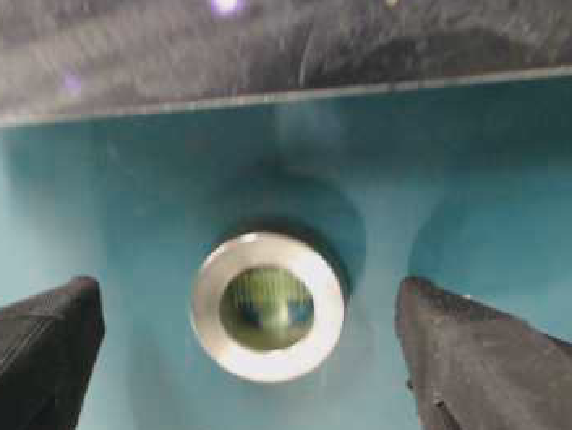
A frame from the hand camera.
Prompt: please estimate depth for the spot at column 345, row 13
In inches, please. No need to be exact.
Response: about 5 inches

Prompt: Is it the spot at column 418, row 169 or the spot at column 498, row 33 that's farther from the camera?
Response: the spot at column 418, row 169

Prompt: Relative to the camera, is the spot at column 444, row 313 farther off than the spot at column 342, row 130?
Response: nope

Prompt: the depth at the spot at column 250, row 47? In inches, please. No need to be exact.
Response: about 5 inches

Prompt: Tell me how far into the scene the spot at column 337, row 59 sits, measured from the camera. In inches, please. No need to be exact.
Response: about 5 inches

